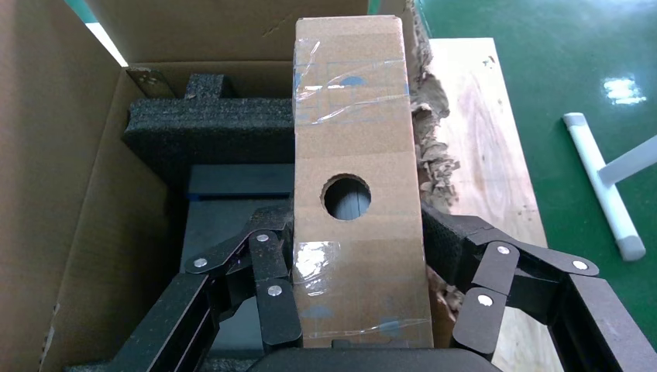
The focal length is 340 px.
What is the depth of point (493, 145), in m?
1.28
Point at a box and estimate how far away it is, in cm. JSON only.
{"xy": [361, 292], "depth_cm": 12.1}
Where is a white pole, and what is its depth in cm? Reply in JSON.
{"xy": [628, 240], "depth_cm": 120.8}
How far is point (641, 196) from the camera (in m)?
1.31
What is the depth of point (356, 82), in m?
0.14
